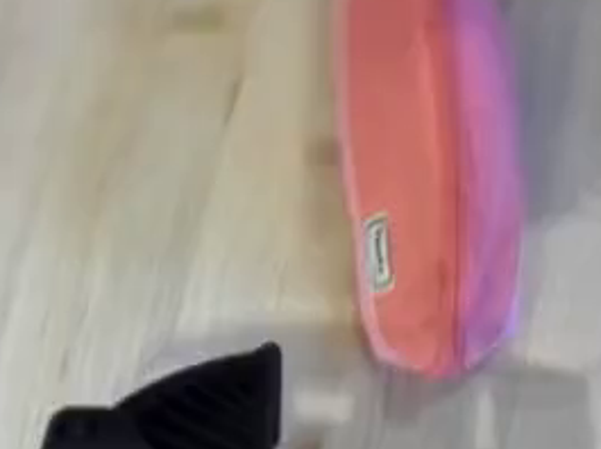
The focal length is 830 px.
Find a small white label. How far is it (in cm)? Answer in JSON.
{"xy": [375, 227], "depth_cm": 39.3}
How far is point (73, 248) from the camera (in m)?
0.457
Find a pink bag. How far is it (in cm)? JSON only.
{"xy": [427, 85], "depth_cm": 36.3}
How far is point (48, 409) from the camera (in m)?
0.447
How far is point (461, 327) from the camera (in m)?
0.362
